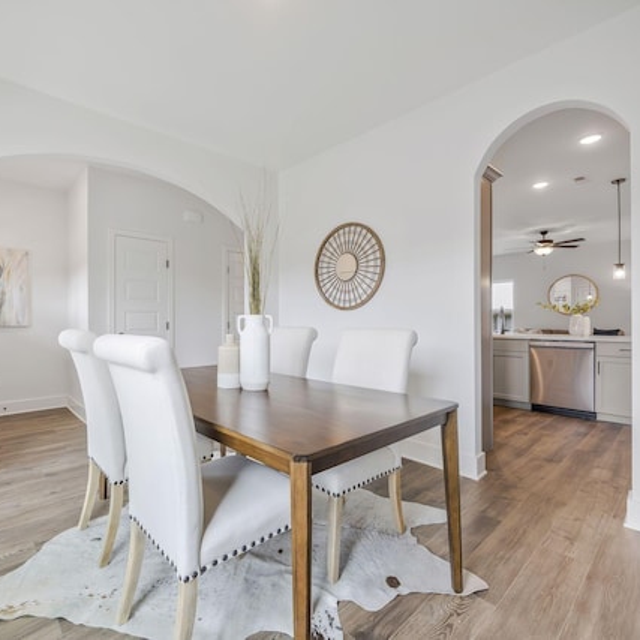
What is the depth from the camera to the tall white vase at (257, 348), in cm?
182.0
